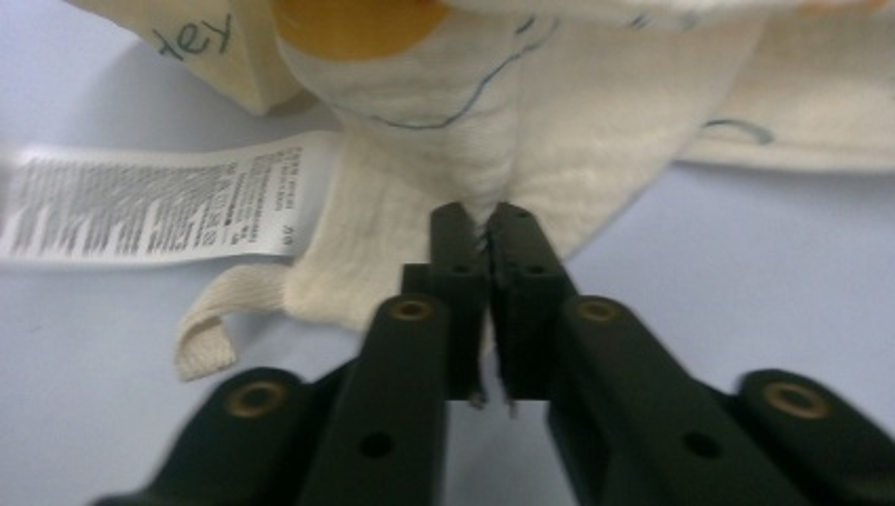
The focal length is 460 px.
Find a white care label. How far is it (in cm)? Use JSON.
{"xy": [148, 199], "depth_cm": 11.3}
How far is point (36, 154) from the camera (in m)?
0.112
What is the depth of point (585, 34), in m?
0.101
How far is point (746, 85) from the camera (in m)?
0.110
